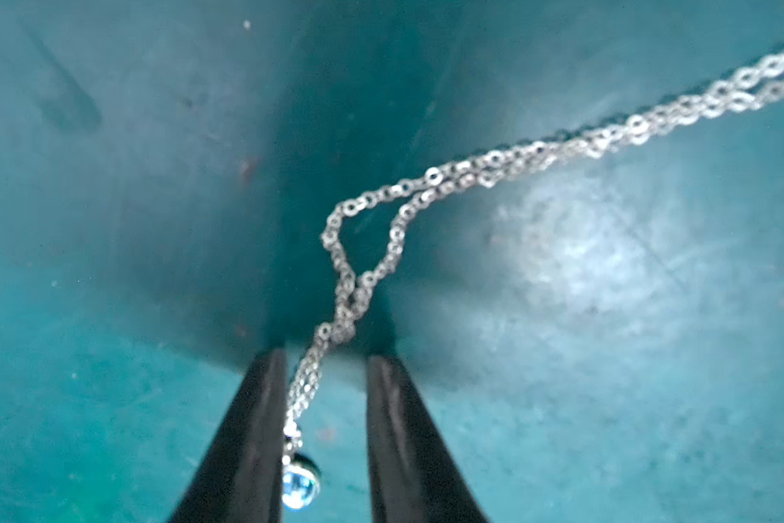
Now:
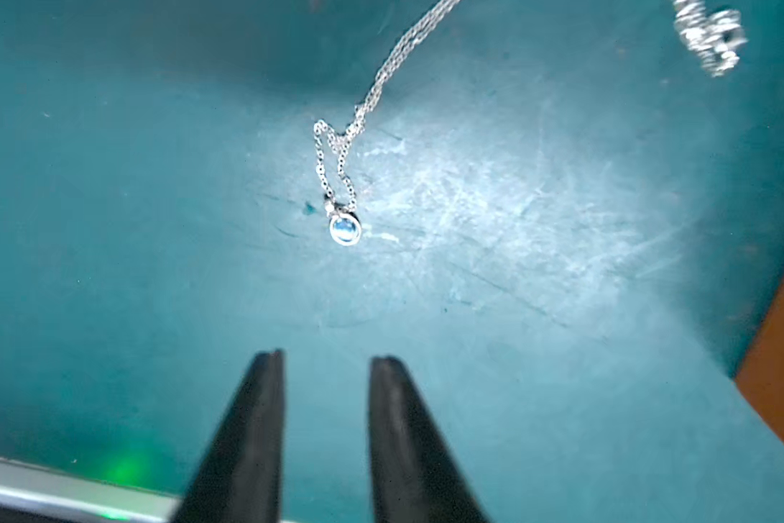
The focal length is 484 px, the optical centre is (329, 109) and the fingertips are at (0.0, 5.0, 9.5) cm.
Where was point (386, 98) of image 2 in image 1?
[368, 323]
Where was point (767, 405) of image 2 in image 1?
out of view
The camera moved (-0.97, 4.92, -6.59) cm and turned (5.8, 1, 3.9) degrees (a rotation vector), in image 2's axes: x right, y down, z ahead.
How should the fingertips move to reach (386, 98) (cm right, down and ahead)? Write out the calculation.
In image 1: (368, 323)
Lens distortion: small
With the camera's turn undone = (368, 323) rotated by (-5.8, -1, -3.9) degrees = (378, 381)
Shift in y = 381 − 98 = 283 px
Pixels from centre = 381 − 109 = 272 px
Depth = (focal length × move down − pixels from centre × move ahead) / shift = (484 × 4.92 − 272 × (-6.59)) / 283 = (2381.28 − (-1792.48)) / 283 = 4173.76 / 283 = 14.7 cm
Right of the camera = (x − centre x) × depth / focal length = (386 − 329) × 14.7 / 484 = 1.7 cm
Down from the camera = (y − centre y) × depth / focal length = (98 − 109) × 14.7 / 484 = -0.3 cm
Offset = (right, down, depth) − fingertips = (1.7, -0.3, 14.7) − (0.0, 5.0, 9.5) = (1.7, -5.3, 5.2) cm
Would the fingertips close on that exact spot? no
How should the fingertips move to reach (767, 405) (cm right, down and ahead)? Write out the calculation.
In image 1: out of view, so can't triangulate
Estimated depth ≈ 15.6 cm
Right of the camera ≈ 14.2 cm
Down from the camera ≈ 9.0 cm
Offset = (right, down, depth) − fingertips = (14.2, 9.0, 15.6) − (0.0, 5.0, 9.5) = (14.2, 4.0, 6.1) cm
Would the fingertips close on that exact spot? no
